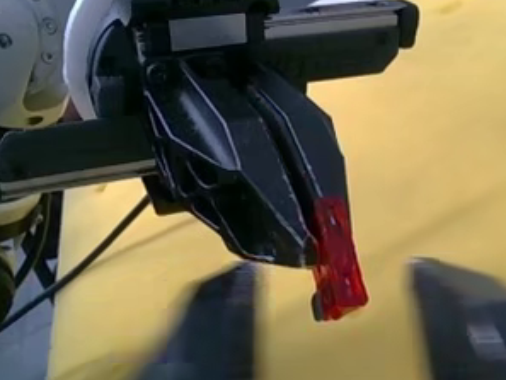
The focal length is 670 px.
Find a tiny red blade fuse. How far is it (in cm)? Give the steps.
Position in the image: (338, 276)
Endpoints: (337, 197), (342, 315)
Span in pixels = √((342 - 337)² + (315 - 197)²) = 118 px
Actual span ≈ 1.8 cm
Distance = focal length × actual span / span in pixels = 670 × 1.8 / 118 = 10.2 cm
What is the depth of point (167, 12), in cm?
15.5
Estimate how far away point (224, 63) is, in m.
0.157
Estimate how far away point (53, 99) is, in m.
0.263
